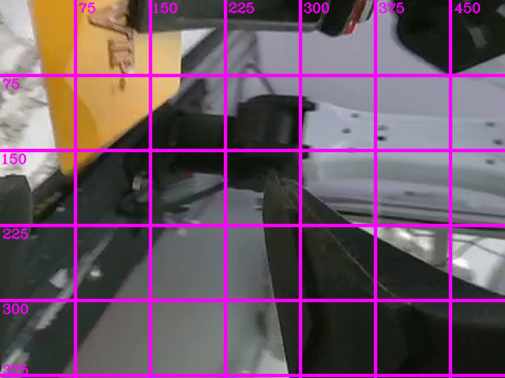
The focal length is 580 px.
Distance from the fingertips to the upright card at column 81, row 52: 0.040 m.
